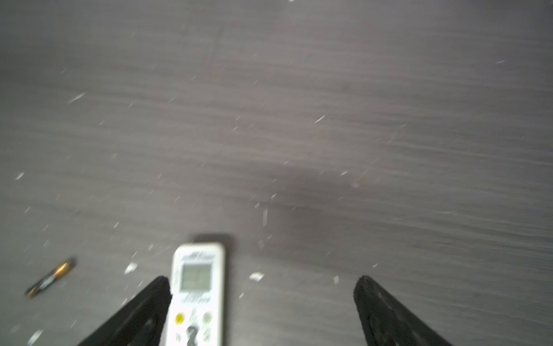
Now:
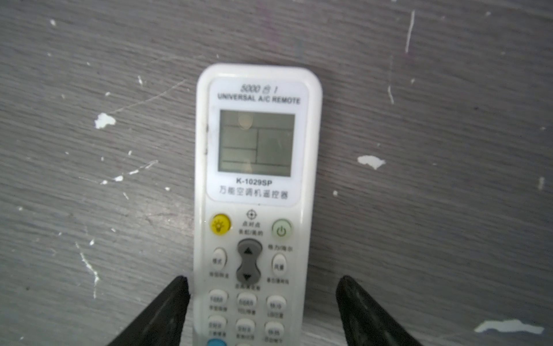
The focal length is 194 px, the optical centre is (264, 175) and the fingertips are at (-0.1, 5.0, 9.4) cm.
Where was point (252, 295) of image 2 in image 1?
out of view
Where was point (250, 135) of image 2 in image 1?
[194, 274]
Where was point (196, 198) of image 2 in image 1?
[170, 306]
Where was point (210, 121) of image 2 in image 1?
[178, 269]
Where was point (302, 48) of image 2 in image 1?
[222, 227]
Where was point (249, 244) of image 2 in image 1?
[192, 328]
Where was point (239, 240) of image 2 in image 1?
[188, 326]
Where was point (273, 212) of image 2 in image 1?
[203, 309]
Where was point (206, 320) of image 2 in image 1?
out of view
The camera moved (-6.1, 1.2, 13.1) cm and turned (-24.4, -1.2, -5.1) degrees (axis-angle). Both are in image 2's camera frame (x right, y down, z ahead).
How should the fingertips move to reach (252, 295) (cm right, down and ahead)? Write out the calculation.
Match in image 1: out of view, so can't triangulate
Depth ≈ 8.2 cm
Right of the camera ≈ -0.5 cm
Down from the camera ≈ 4.8 cm
From the fingertips = (right, down, depth) − fingertips = (-0.5, 4.8, 8.2) − (-0.1, 5.0, 9.4) = (-0.4, -0.2, -1.2) cm
Would the fingertips close on that exact spot? yes
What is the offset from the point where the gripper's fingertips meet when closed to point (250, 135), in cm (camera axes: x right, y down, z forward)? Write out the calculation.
Match in image 1: (194, 274)
Lens distortion: small
Corrected for the turn = (194, 274) rotated by (24.4, 1.2, 5.1) degrees = (201, 178)
Disparity in x = 201 − 250 = -49 px
Pixels from centre = 201 − 264 = -63 px
Depth = (focal length × move right − pixels from centre × move ahead) / disparity = (194 × (-6.1) − (-63) × 13.1) / (-49) = (-1183.4 − (-825.3)) / (-49) = -358.1 / (-49) = 7.3 cm
Right of the camera = (x − centre x) × depth / focal length = (250 − 264) × 7.3 / 194 = -0.5 cm
Down from the camera = (y − centre y) × depth / focal length = (135 − 175) × 7.3 / 194 = -1.5 cm
From the fingertips = (right, down, depth) − fingertips = (-0.5, -1.5, 7.3) − (-0.1, 5.0, 9.4) = (-0.4, -6.5, -2.1) cm
Would the fingertips close on that exact spot? no
